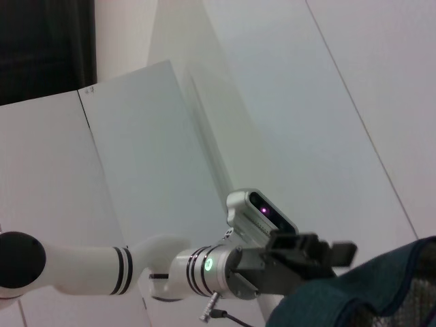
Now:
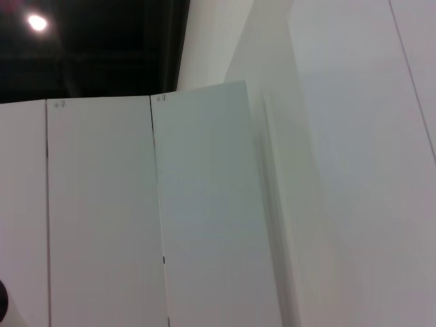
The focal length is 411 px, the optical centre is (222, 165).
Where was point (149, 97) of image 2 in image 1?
[77, 92]
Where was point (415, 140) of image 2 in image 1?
[329, 82]
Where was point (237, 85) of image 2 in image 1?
[162, 65]
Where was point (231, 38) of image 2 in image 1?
[146, 21]
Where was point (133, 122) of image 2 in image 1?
[65, 118]
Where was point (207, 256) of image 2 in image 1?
[167, 231]
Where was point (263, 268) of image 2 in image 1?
[221, 229]
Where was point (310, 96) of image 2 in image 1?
[234, 62]
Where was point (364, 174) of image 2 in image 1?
[293, 121]
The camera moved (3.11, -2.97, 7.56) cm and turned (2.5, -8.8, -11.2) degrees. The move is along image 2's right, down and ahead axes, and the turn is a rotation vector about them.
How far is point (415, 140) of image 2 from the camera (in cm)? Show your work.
In image 1: (329, 82)
Lens distortion: small
Without the rotation = (329, 82) rotated by (-2.5, 8.8, 11.2) degrees = (412, 126)
Shift in y = 126 - 140 = -14 px
Pixels from centre = 126 - 165 = -39 px
Depth = (focal length * move down - pixels from centre * move ahead) / shift = (411 * (-2.97) - (-39) * 7.56) / (-14) = (-1220.67 - (-294.84)) / (-14) = -925.83 / (-14) = 66.1 cm
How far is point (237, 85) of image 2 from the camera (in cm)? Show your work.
In image 1: (162, 65)
Lens distortion: small
Without the rotation = (162, 65) rotated by (-2.5, 8.8, 11.2) degrees = (244, 81)
Shift in x = 244 - 237 = 7 px, too small to triangulate
Depth by eye ~ 154.1 cm
